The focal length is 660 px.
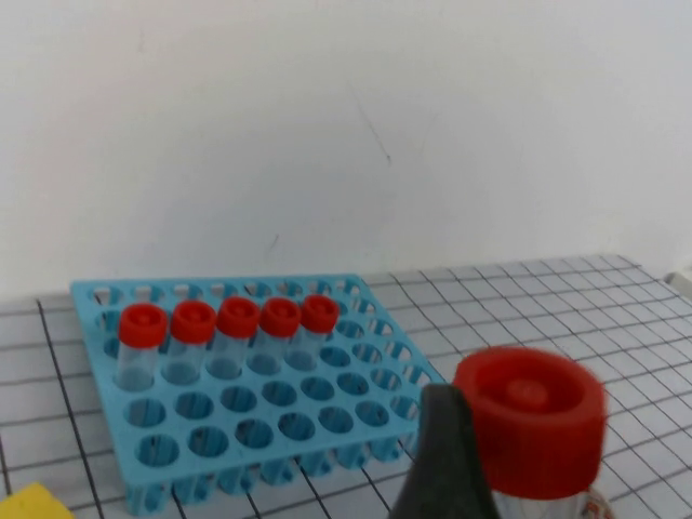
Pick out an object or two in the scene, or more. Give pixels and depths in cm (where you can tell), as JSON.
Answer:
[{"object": "rack", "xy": [97, 292], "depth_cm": 54.7}, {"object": "red cap", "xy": [529, 423]}]

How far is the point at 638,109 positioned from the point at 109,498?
762 millimetres

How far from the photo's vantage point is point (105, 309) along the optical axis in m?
0.522

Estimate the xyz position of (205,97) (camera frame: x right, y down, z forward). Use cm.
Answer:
(-11.8, -14.0, 55.0)

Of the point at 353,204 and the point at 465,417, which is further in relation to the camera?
the point at 353,204

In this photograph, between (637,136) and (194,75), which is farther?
(637,136)

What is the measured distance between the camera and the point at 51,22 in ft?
1.516

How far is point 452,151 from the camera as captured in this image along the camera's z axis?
0.724 metres

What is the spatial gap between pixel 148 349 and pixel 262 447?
0.103 meters

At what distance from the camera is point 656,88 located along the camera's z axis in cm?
84.8

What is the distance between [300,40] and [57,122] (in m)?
0.206

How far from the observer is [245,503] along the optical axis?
46.8 centimetres

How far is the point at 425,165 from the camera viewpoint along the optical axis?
714 mm

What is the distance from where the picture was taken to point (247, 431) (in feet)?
1.527

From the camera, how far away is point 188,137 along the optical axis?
1.846 ft

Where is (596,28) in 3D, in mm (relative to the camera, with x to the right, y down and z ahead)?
(273, -262, 732)

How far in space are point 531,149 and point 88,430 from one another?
0.573 metres

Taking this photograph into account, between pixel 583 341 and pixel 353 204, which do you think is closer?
pixel 353 204
